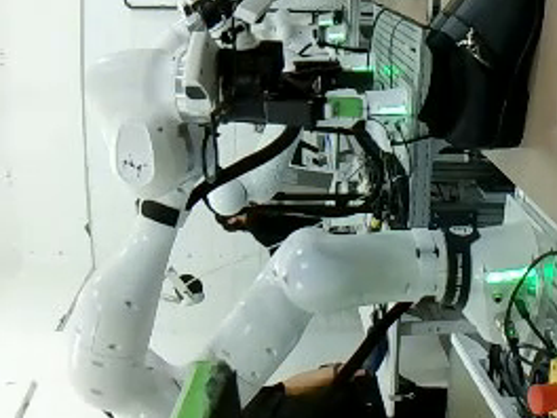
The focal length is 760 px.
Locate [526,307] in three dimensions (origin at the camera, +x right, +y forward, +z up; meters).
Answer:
(0.363, 1.085, -0.149)

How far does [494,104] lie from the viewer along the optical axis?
78.7 centimetres

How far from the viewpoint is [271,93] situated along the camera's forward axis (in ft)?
2.844

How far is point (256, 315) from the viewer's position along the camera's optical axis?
1086mm

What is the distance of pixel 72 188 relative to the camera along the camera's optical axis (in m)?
4.810

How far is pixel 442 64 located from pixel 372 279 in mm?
367

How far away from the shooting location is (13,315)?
441.3 cm

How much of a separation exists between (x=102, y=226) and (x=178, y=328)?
0.863 m

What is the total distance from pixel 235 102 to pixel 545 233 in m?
0.510

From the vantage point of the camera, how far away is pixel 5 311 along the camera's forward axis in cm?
444.3

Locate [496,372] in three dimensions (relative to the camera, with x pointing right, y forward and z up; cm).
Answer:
(36.1, 123.4, -28.0)

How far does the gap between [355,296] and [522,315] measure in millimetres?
249

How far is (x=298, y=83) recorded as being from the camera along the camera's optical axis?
2.825 ft

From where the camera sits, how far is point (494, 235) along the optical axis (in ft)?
3.672

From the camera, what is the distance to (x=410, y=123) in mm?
2113

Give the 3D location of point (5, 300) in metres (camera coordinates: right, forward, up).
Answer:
(-1.717, 4.565, -0.575)
